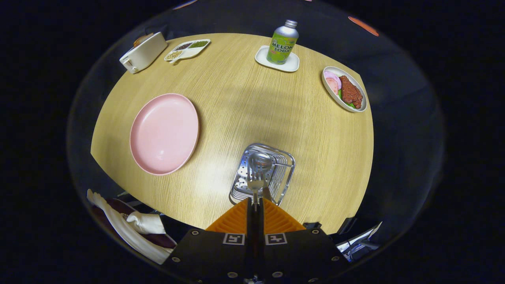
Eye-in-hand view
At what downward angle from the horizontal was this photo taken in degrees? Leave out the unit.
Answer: 79
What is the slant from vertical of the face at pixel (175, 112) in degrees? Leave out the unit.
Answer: 85
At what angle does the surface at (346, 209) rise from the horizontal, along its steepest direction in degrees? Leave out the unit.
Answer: 0
